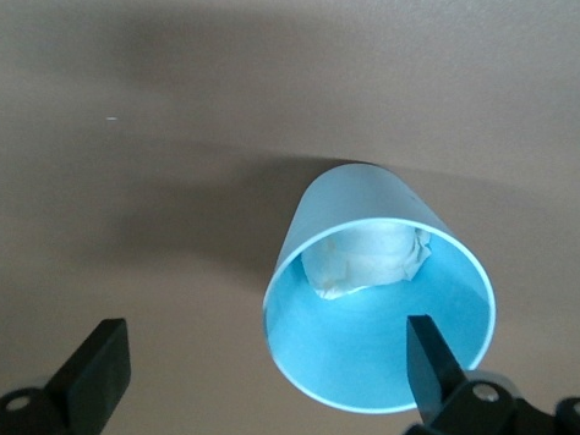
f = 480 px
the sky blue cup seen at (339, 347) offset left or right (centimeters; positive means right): 3
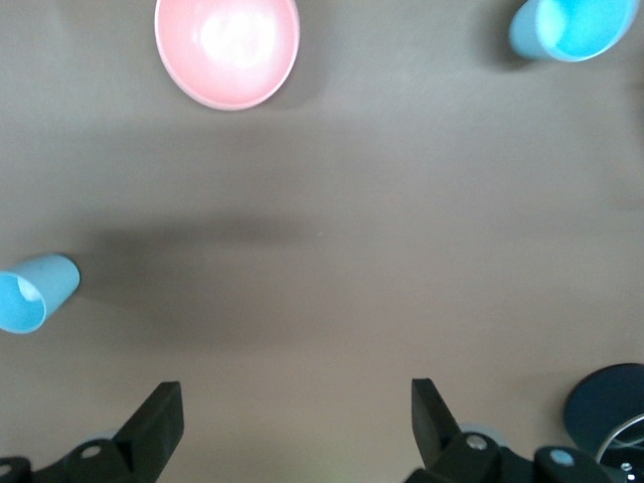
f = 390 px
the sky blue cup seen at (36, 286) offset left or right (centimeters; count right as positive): -30
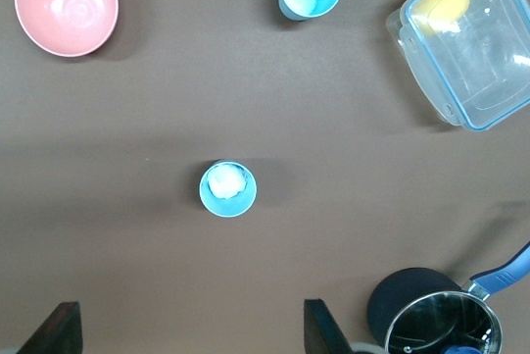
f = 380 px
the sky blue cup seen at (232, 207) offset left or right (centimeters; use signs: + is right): 3
